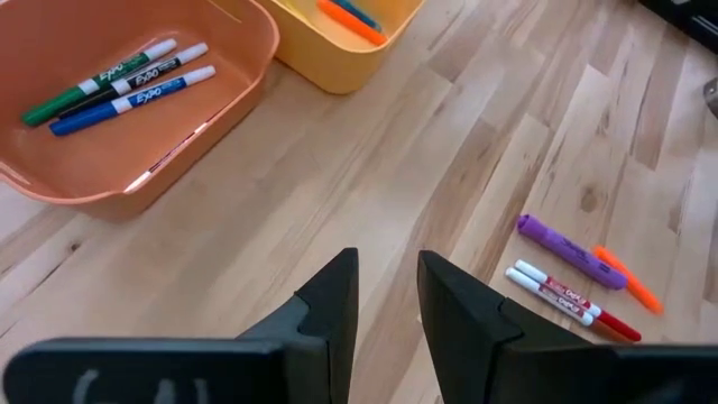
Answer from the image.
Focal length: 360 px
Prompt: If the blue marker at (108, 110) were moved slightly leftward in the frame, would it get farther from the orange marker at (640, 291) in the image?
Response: yes

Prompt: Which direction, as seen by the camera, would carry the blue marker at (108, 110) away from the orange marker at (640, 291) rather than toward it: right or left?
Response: left

